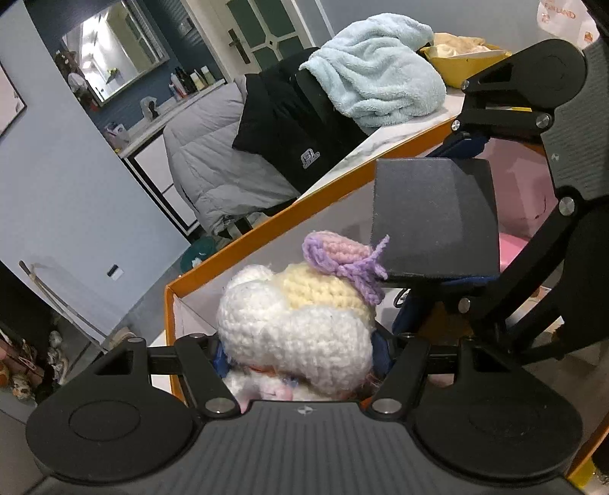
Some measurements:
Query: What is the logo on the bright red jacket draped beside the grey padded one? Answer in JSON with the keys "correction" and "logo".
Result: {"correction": "The garment beside the grey padded one is black, not bright red.", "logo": "a small white logo, too unclear to read"}
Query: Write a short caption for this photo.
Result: Gripper holding a crocheted toy over a box
Query: Report the depth value at the spot at pixel <160, 371>. Measure in meters.
Result: 0.084
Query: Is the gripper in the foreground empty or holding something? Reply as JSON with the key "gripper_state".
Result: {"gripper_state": "holding something"}
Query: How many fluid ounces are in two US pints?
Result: 32 fluid ounces
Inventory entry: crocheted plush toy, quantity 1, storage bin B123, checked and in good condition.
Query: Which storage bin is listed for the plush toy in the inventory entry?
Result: B123
Query: distance camera the orange-edged box at <267, 225>
Measure in meters.
Result: 0.192
Query: Of the light blue towel at <381, 69> and the spot at pixel <330, 269>, which is a longer way from the camera?
Result: light blue towel at <381, 69>
